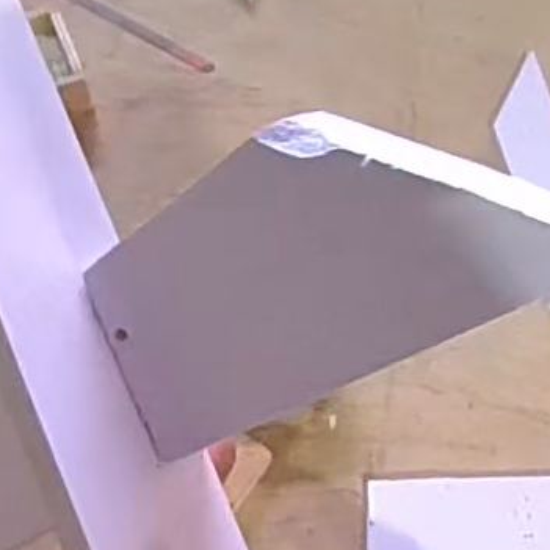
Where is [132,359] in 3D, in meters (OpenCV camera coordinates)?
(-0.046, 0.027, 0.311)

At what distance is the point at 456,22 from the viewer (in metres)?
0.911

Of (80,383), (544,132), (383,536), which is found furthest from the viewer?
(544,132)

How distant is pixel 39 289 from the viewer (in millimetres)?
309

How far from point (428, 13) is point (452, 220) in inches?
29.83

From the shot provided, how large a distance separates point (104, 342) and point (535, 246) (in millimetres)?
168

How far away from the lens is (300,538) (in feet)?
2.224

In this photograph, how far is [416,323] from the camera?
0.728ft

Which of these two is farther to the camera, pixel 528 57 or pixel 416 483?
pixel 528 57

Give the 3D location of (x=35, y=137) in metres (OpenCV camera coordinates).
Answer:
(-0.082, -0.048, 0.329)

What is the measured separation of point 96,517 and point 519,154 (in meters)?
0.606

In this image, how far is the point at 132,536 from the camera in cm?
29.6

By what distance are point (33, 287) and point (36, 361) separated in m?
0.024

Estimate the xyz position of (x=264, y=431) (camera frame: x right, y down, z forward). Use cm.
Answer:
(-0.7, 11.7, 70.3)

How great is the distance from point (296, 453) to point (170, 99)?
0.352 metres

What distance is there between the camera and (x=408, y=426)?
0.698 m

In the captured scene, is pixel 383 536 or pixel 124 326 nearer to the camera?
pixel 124 326

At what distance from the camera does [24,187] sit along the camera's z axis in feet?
1.054

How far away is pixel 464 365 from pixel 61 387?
1.527 ft

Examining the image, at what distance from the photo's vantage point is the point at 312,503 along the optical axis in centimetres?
69.0

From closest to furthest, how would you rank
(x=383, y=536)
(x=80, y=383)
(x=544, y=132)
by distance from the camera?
(x=80, y=383)
(x=383, y=536)
(x=544, y=132)

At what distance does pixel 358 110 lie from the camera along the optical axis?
2.730 ft

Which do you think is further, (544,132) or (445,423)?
(544,132)
